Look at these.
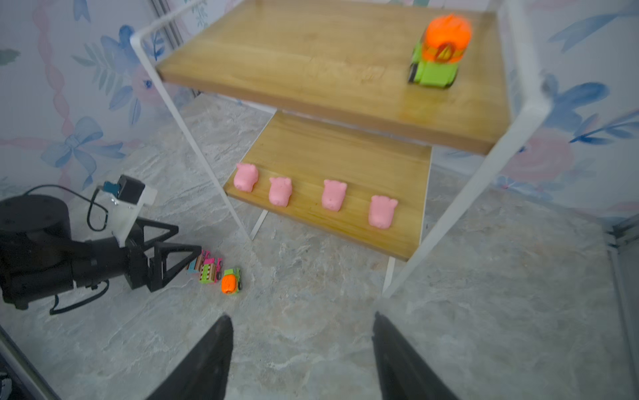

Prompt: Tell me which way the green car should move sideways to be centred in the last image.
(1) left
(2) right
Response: 1

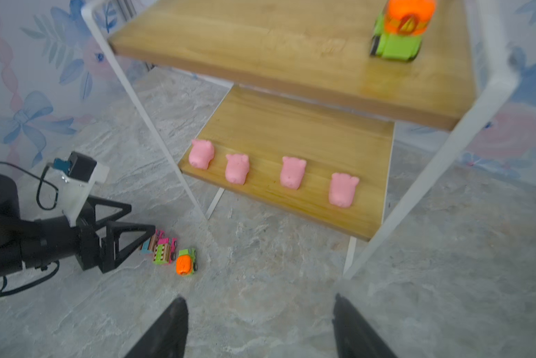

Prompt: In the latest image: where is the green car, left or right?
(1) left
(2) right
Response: 2

